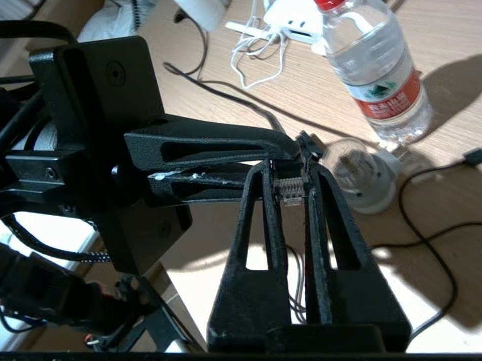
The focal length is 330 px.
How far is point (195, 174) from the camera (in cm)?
15.0
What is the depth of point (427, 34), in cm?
40.7
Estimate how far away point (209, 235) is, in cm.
49.1
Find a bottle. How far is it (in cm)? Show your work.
Location: (375, 75)
Edges: (341, 80), (409, 53)
Size in pixels = sqrt((409 - 341)^2 + (80 - 53)^2) = 73 px
Actual size ≈ 6.1 cm
Distance from the camera = focal length * actual size / size in pixels = 330 * 6.1 / 73 = 27.6 cm
